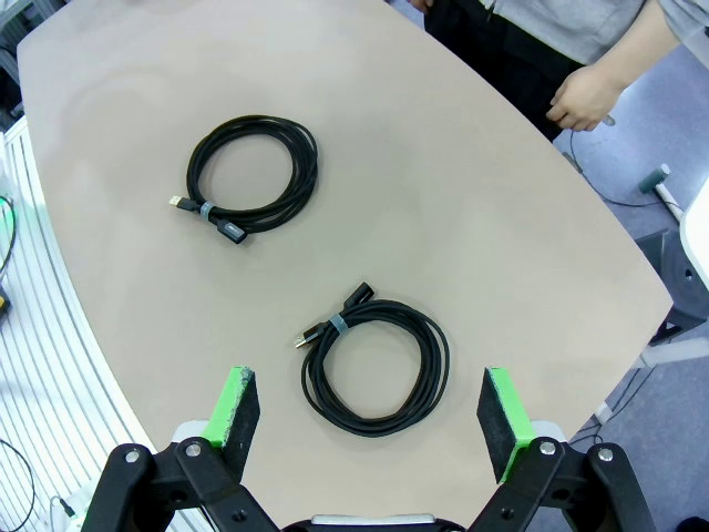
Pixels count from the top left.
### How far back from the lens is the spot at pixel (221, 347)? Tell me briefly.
Looks like 0.397 m.

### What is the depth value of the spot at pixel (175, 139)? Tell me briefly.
Close to 0.467 m.

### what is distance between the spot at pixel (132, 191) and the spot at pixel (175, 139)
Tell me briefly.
Roughly 0.088 m.

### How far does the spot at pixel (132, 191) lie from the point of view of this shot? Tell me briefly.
0.447 m.

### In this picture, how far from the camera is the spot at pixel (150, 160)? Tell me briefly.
It's 0.458 m away.

